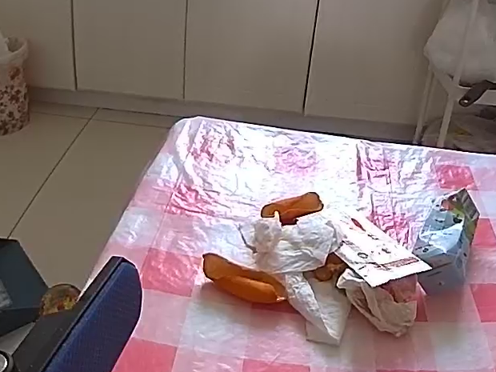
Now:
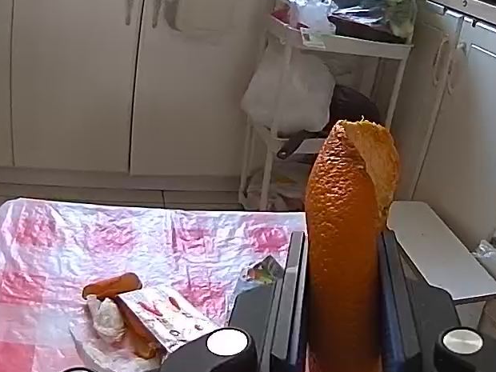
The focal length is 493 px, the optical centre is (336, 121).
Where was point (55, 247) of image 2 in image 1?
[233, 164]
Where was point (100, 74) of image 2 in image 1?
[280, 12]
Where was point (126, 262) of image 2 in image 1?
[308, 184]
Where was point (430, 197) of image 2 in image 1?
out of view
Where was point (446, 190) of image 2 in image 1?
out of view
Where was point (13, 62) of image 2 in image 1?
out of view
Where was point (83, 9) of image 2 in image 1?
out of view
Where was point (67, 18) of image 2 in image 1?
out of view
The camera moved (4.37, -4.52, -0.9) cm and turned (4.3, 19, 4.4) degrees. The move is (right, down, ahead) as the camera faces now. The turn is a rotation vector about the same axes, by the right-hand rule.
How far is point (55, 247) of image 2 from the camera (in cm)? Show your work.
In image 1: (233, 164)
Lens distortion: too large to triangulate
Estimated depth ≈ 54.6 cm
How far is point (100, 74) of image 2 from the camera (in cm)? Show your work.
In image 1: (280, 12)
Lens distortion: too large to triangulate
Estimated depth ≈ 126.6 cm
